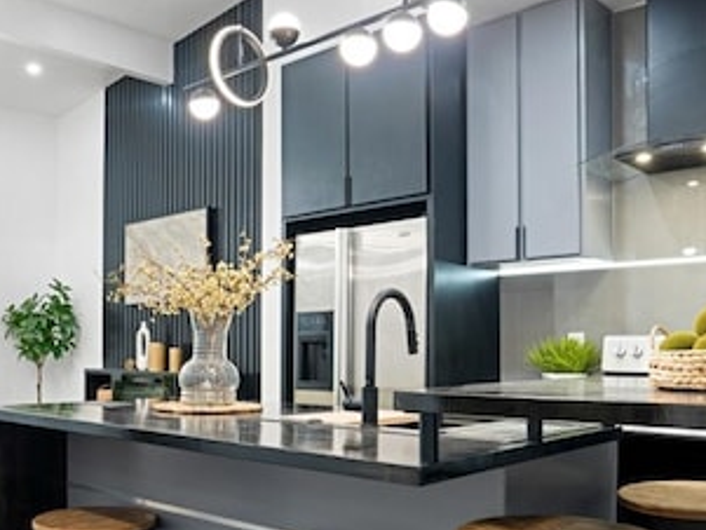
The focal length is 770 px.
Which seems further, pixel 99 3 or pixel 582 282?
pixel 99 3

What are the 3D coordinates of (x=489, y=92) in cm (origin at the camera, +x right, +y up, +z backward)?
(71, 90, -423)

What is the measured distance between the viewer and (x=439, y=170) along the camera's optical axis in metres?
4.20

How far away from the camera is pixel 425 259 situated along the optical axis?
4.08 meters

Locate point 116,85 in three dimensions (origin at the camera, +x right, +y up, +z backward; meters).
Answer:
(-2.43, 1.82, -7.85)

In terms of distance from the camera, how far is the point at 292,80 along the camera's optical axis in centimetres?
497

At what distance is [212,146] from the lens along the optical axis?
21.5 feet

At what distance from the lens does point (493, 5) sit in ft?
13.4

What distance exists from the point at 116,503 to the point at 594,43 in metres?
3.12

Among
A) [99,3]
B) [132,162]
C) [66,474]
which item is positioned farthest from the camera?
[132,162]

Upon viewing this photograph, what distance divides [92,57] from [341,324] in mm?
3632

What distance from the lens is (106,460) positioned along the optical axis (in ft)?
8.67

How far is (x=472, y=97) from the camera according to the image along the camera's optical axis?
431 cm

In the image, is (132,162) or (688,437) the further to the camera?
(132,162)

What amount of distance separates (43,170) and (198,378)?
7000mm

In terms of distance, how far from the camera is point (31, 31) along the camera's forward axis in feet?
20.0

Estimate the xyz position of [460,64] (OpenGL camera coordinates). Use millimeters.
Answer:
(583, 1096, -4405)

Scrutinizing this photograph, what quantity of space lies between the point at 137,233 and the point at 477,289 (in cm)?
406

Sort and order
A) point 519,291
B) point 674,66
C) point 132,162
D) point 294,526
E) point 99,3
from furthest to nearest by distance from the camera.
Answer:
point 132,162 → point 99,3 → point 519,291 → point 674,66 → point 294,526

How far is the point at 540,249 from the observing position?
12.9 ft

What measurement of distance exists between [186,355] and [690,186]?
434 cm

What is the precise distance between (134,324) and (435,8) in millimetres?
5564

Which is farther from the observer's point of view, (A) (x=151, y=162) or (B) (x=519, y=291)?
(A) (x=151, y=162)
